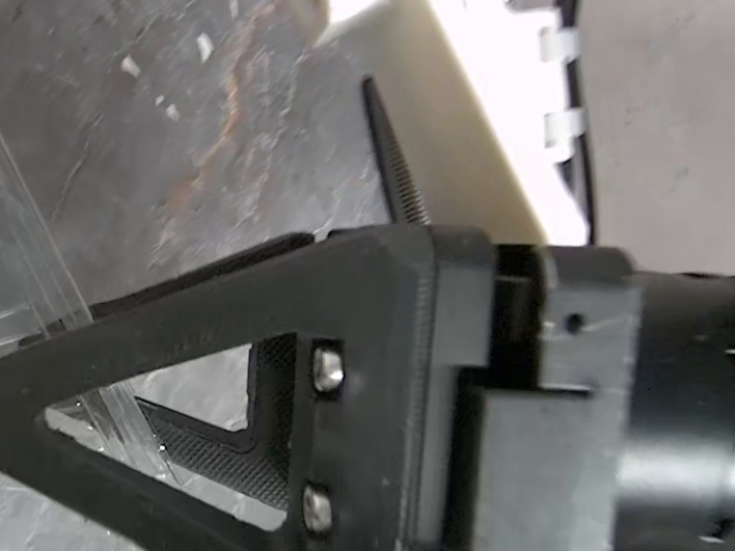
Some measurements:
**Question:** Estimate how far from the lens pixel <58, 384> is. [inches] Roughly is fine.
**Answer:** 4 inches

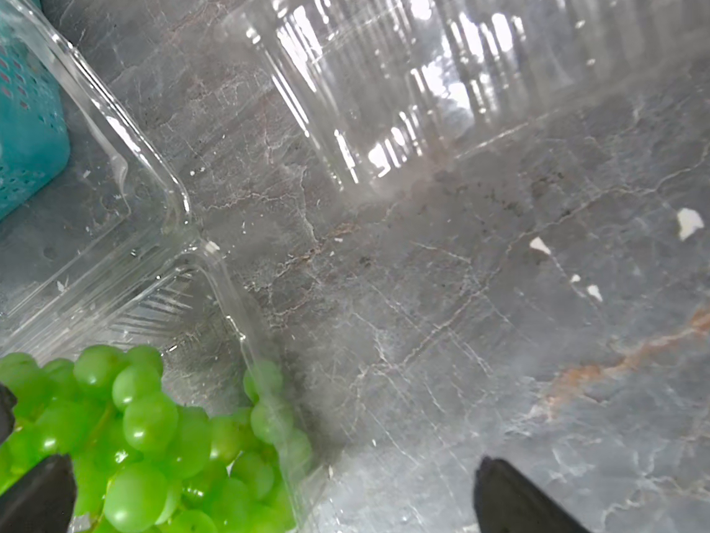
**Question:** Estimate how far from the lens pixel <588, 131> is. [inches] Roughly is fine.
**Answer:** 8 inches

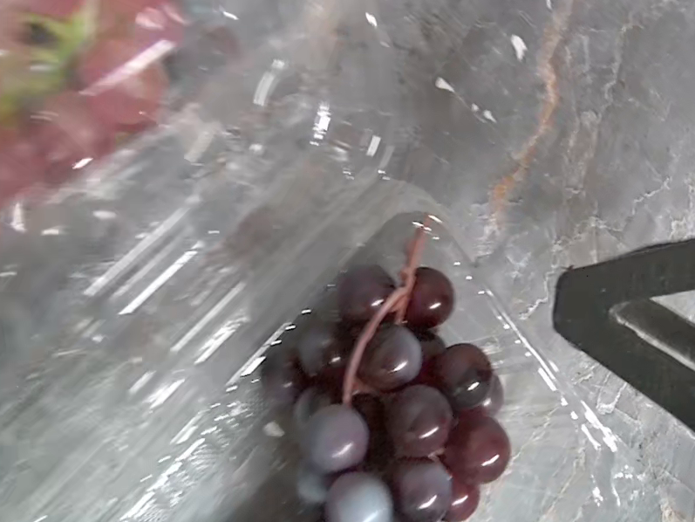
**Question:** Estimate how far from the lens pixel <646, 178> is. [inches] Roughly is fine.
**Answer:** 11 inches

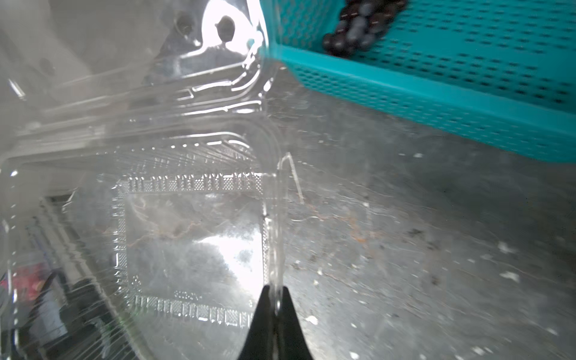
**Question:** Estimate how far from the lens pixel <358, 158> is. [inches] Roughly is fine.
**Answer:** 10 inches

